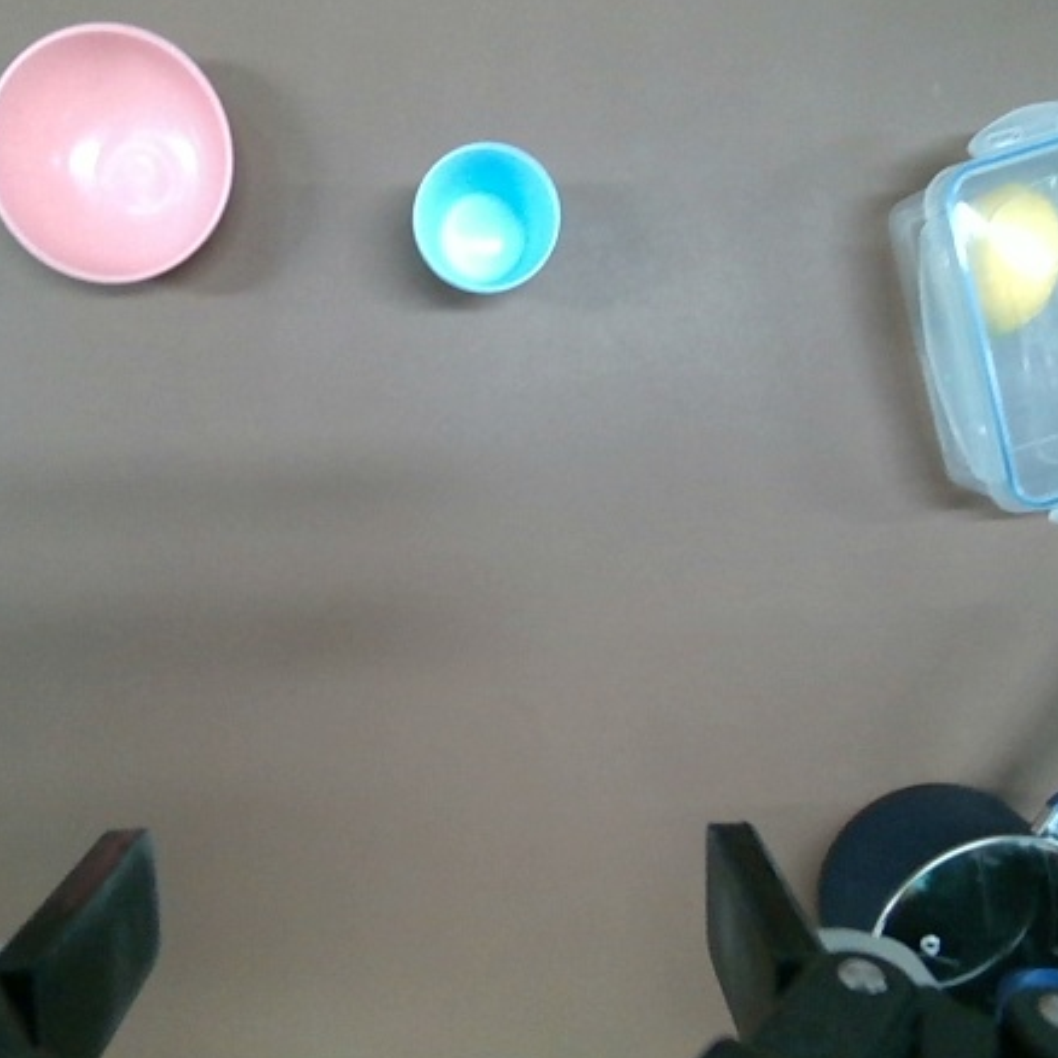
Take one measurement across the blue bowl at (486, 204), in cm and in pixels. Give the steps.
Actual size ≈ 8.1 cm
Edges: (414, 218), (559, 218)
Size in pixels = 559 − 414 = 145 px
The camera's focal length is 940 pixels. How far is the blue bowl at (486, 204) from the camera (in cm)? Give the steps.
Depth = focal length × actual size ÷ size in pixels = 940 × 8.1 ÷ 145 = 52.5 cm
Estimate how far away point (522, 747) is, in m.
0.61
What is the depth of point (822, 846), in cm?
63.4
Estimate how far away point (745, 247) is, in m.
0.58
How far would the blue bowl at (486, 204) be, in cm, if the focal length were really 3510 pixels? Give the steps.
Depth = focal length × actual size ÷ size in pixels = 3510 × 8.1 ÷ 145 = 196.1 cm
